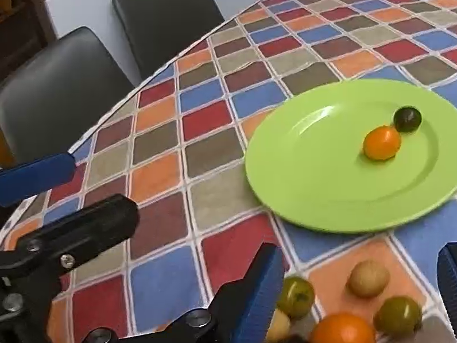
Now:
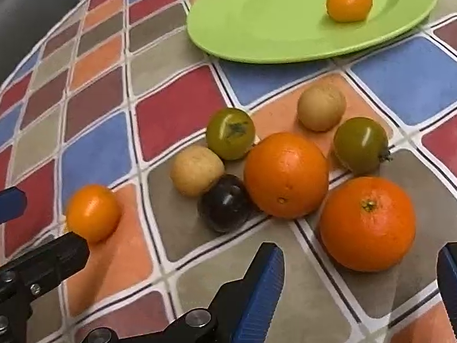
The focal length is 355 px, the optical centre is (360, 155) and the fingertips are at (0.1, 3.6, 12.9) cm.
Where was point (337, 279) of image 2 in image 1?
out of view
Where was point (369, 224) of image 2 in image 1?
out of view
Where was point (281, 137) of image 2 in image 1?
[341, 318]
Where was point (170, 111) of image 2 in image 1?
[234, 255]
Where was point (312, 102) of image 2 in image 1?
[363, 277]
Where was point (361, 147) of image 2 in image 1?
[401, 320]
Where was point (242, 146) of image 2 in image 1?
[304, 308]
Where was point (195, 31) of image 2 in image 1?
[254, 180]
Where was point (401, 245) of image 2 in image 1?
out of view
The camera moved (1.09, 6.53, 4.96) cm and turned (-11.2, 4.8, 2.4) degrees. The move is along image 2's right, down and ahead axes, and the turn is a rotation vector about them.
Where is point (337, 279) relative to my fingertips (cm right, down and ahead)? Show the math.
Same point in image 1: out of view, so can't triangulate
Depth ≈ 15.1 cm
Right of the camera ≈ -1.0 cm
Down from the camera ≈ 5.5 cm
From the fingertips = (right, down, depth) − fingertips = (-1.0, 5.5, 15.1) − (0.1, 3.6, 12.9) = (-1.1, 1.9, 2.2) cm
If I closed now, would that point be between the fingertips? no
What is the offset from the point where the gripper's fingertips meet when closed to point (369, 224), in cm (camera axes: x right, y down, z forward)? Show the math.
Same point in image 1: out of view, so can't triangulate
Depth ≈ 13.5 cm
Right of the camera = (x − centre x) × depth ÷ focal length = (369 − 360) × 13.5 ÷ 355 = 0.3 cm
Down from the camera = (y − centre y) × depth ÷ focal length = (224 − 155) × 13.5 ÷ 355 = 2.6 cm
From the fingertips = (right, down, depth) − fingertips = (0.3, 2.6, 13.5) − (0.1, 3.6, 12.9) = (0.2, -1.0, 0.6) cm
If I closed now, would that point be between the fingertips? maybe
